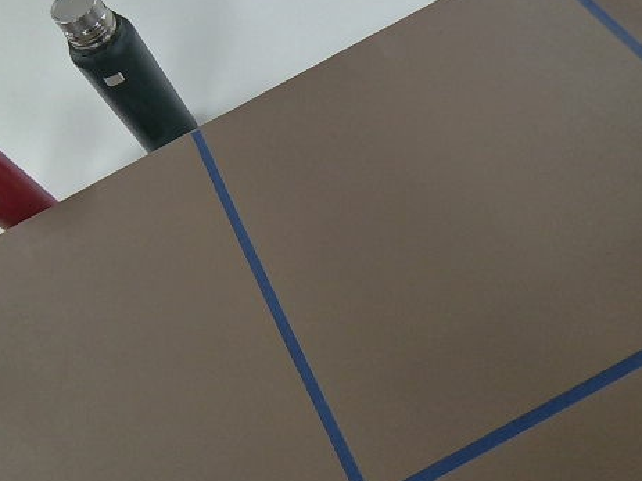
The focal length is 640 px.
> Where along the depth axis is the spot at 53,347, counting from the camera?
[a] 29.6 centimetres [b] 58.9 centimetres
b
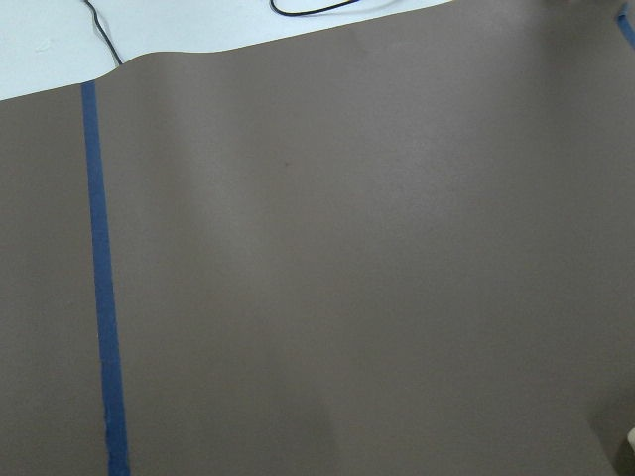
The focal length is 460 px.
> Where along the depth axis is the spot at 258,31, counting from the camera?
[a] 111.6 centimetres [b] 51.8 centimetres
b
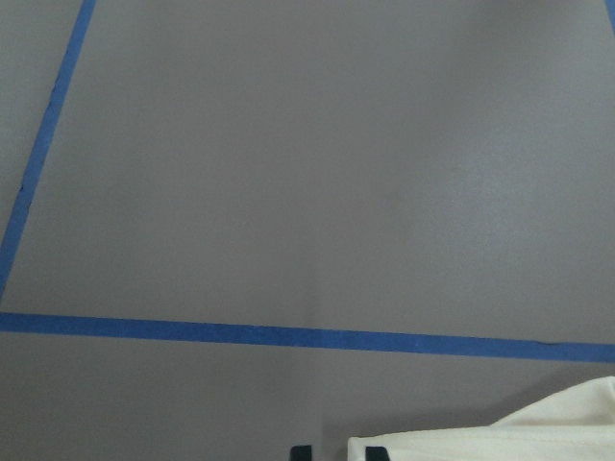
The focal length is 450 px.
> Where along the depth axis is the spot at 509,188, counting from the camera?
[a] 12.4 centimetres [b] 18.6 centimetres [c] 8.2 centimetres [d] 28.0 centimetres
d
